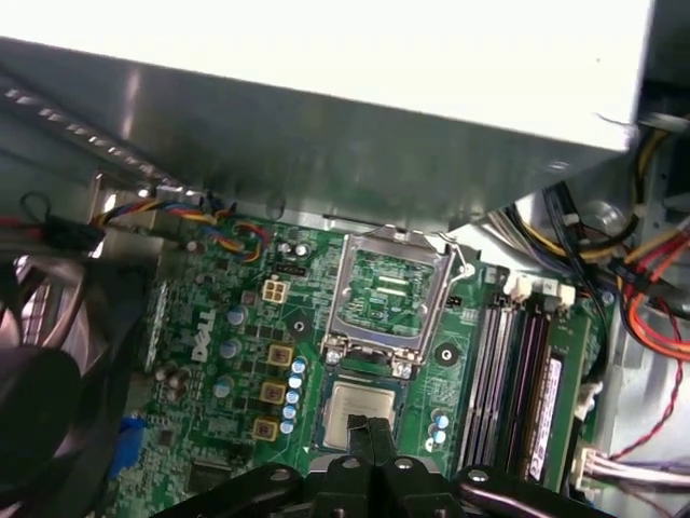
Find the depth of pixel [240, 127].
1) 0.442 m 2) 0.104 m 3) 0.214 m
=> 2
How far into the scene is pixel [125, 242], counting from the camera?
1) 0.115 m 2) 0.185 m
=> 2
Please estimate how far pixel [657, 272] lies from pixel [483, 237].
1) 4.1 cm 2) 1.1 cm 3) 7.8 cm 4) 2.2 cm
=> 3
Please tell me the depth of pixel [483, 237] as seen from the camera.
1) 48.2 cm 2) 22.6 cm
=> 2
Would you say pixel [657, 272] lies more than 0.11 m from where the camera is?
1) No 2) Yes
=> 2
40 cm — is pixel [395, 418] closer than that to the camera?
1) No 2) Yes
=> 2
